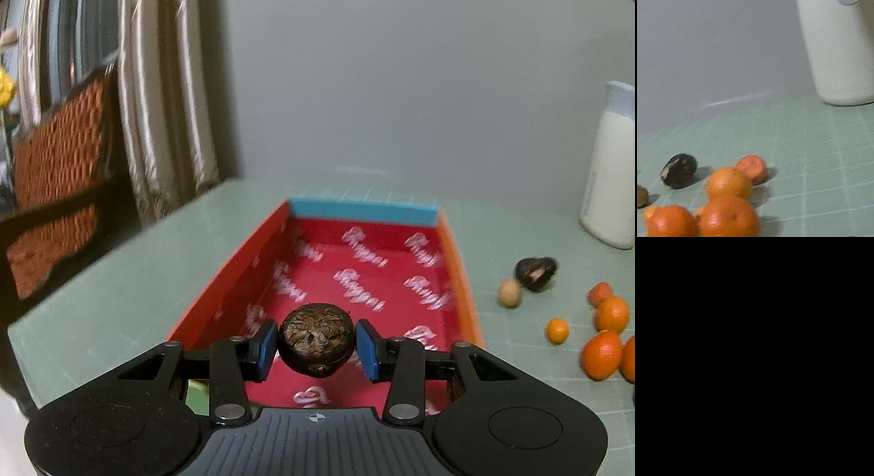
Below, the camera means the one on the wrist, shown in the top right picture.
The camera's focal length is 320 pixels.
- the dark fruit near (679,170) physical width: 0.034m.
